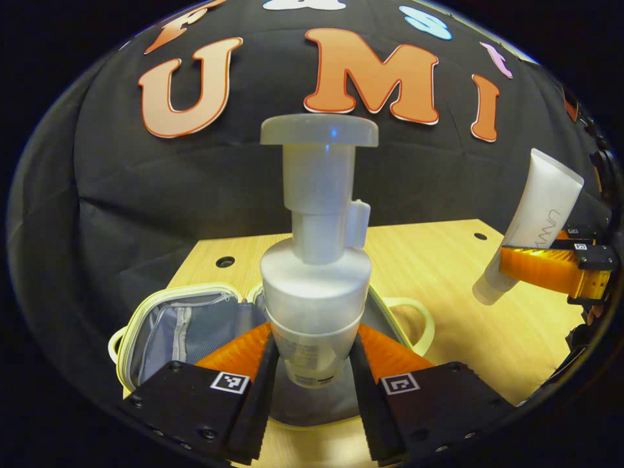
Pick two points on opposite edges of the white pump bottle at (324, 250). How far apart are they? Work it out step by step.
Real size ≈ 4.3 cm
Endpoints: (266, 250), (363, 250)
Size in the image = 363 - 266 = 97 px
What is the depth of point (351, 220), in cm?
8.6
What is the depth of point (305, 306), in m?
0.074
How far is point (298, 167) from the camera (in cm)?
6.5
